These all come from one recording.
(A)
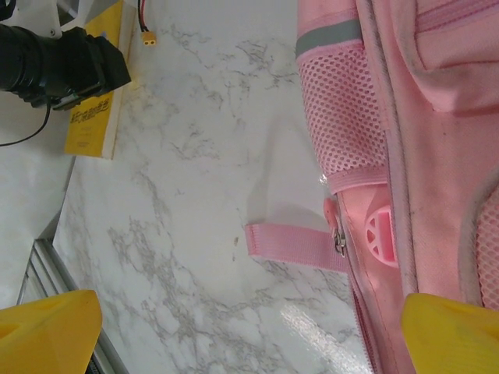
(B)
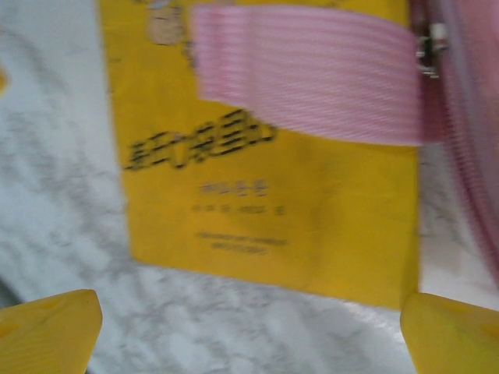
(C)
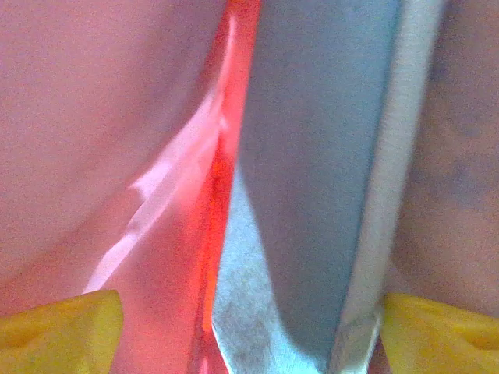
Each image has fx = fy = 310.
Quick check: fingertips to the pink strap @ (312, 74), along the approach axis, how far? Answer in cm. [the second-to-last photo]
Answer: The pink strap @ (312, 74): 1.5 cm.
